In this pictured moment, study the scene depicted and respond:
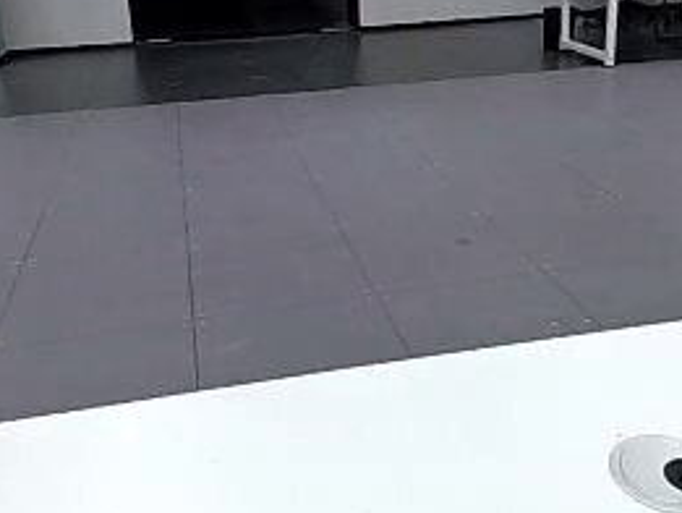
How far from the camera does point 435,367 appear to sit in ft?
1.781

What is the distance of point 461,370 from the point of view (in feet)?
1.777

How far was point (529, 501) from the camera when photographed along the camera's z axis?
427 mm

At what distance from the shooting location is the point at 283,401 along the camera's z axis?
51.7 centimetres

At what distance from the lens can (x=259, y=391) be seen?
0.531m

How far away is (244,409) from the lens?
1.683 feet

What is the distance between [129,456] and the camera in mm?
479

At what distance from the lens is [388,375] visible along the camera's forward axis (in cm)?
53.9

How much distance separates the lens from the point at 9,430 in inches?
19.98
